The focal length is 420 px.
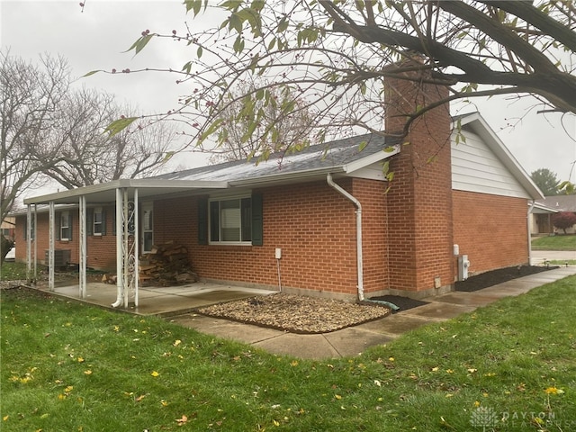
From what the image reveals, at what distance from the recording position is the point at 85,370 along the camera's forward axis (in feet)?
15.2

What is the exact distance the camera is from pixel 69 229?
18594 millimetres

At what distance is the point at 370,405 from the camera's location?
362 centimetres

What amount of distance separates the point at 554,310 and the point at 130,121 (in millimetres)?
7321

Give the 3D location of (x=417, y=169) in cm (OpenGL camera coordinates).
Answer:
(274, 98, -893)

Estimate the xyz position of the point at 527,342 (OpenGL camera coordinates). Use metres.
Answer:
(2.95, -1.56, -5.19)

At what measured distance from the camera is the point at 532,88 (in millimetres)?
2648

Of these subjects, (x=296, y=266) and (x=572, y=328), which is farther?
(x=296, y=266)

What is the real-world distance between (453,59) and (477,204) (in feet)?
34.0

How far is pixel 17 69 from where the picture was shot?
1265 cm

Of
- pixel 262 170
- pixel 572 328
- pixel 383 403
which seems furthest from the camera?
pixel 262 170

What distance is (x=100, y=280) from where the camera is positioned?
12.9 meters

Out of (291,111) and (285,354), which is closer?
(291,111)

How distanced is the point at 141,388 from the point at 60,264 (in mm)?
14751

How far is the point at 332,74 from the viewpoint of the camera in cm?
366

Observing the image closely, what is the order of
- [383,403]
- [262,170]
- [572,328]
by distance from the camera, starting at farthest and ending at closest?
[262,170] → [572,328] → [383,403]

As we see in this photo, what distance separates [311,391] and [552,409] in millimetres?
1964

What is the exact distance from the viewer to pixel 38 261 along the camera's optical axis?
19562mm

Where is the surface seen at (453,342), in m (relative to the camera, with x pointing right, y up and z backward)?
(2.07, -1.59, -5.29)

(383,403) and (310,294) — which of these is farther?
(310,294)

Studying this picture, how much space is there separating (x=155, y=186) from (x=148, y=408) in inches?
201

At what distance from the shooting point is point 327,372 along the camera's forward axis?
4387mm

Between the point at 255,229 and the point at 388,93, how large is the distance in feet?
19.8
